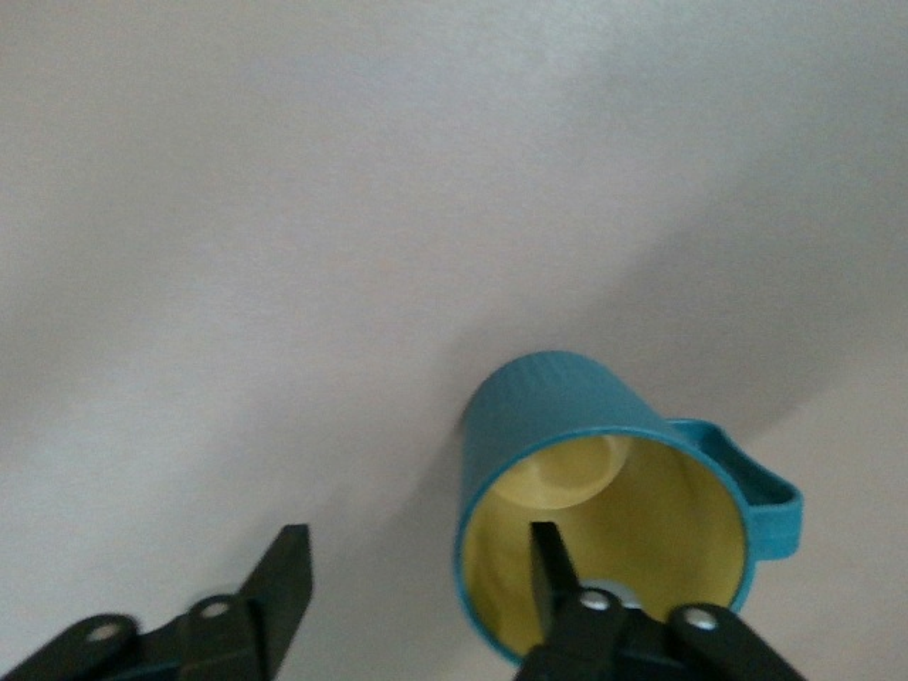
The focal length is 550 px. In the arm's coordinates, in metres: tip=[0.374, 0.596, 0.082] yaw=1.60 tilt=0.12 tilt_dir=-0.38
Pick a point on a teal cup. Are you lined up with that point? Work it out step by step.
Teal cup: at (559, 405)
Going straight down, the gripper lands at: (438, 441)
Offset right in the picture ≈ 0.041 m
Offset up in the picture ≈ 0.040 m
Picture right, in the arm's axes = (cos(yaw), sin(yaw)) = (cos(1.60), sin(1.60)) = (-0.029, 1.000)
Picture up, in the arm's axes = (-sin(yaw), cos(yaw)) = (-1.000, -0.029)
Move = offset right · picture right + offset up · picture up = 0.041 · (-0.029, 1.000) + 0.040 · (-1.000, -0.029) = (-0.041, 0.040) m
Goal = tip + move = (0.374, 0.596) + (-0.041, 0.040) = (0.333, 0.636) m
Length of the move = √((-0.041)² + 0.040²) = 0.057 m
Lined up (within 0.02 m)? 0.057 ≥ 0.02, so no
